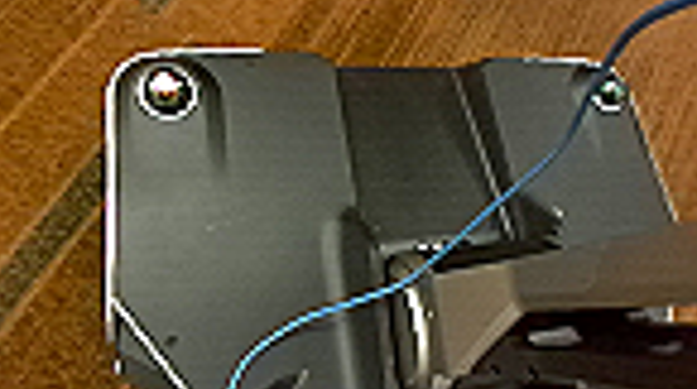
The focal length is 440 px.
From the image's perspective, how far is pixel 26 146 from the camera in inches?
26.00

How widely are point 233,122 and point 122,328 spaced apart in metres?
0.21

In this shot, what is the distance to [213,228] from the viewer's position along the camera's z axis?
40.8cm

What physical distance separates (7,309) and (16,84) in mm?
325

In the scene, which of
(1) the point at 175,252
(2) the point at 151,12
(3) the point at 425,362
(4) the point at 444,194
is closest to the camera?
(3) the point at 425,362

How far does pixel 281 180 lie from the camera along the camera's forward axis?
435 millimetres

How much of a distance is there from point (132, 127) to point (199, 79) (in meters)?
0.08

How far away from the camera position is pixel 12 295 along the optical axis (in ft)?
2.04

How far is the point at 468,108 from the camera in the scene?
56.0 centimetres

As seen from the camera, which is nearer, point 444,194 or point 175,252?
point 175,252

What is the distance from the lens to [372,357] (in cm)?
37.7

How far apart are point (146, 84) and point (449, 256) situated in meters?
0.32

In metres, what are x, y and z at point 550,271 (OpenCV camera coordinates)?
(0.114, 0.043, 0.240)

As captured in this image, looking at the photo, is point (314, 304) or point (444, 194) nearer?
point (314, 304)

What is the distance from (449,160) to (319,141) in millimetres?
169

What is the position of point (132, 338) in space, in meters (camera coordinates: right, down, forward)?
(-0.181, 0.121, 0.370)

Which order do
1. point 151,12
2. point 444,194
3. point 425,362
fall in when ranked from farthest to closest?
1. point 151,12
2. point 444,194
3. point 425,362

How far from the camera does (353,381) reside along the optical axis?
374 millimetres

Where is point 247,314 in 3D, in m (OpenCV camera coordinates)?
(-0.089, 0.107, 0.388)

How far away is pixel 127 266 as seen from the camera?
1.265 feet

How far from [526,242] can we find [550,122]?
0.24m

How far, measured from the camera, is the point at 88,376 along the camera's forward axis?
0.62m

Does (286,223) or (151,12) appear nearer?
(286,223)
